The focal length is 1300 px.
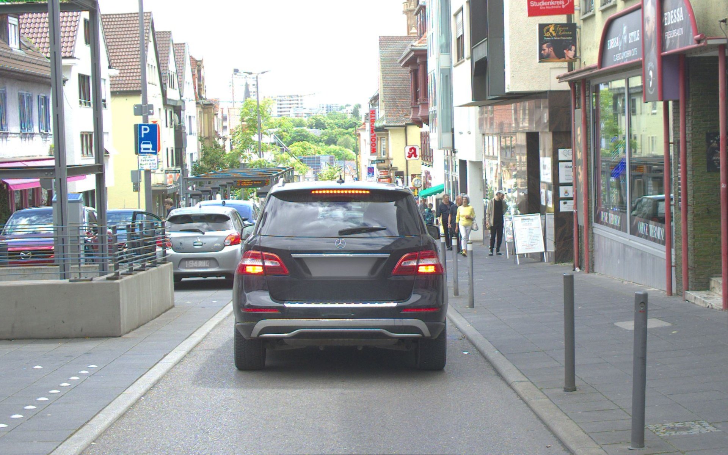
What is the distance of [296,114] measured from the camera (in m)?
65.4

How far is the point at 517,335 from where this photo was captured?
48.3 ft

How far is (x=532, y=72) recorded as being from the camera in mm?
27426

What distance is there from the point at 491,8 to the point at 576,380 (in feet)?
71.5

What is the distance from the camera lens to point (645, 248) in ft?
66.1

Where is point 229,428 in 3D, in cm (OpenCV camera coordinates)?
(-91, 141, 896)

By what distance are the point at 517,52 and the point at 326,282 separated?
17.8 m

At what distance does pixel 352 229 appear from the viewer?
1088cm

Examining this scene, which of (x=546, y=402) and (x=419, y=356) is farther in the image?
(x=419, y=356)

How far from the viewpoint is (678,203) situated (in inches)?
680

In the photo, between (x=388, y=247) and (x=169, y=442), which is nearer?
(x=169, y=442)

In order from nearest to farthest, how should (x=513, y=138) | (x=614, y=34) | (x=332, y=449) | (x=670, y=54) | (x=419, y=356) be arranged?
(x=332, y=449) < (x=419, y=356) < (x=670, y=54) < (x=614, y=34) < (x=513, y=138)

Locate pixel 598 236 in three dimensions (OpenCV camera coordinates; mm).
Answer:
(4255, 238, 23310)

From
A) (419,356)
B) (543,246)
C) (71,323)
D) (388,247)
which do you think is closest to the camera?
(388,247)

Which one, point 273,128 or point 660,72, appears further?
point 273,128

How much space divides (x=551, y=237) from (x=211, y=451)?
2169 centimetres

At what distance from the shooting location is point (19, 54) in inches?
1901

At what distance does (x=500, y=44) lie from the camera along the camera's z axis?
28203 mm

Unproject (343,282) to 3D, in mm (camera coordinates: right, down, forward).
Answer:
(-150, 498, 10899)

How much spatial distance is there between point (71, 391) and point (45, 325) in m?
4.18

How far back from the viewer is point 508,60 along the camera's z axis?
28.2m

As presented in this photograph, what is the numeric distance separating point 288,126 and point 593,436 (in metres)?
56.8

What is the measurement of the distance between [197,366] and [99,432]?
3.74m
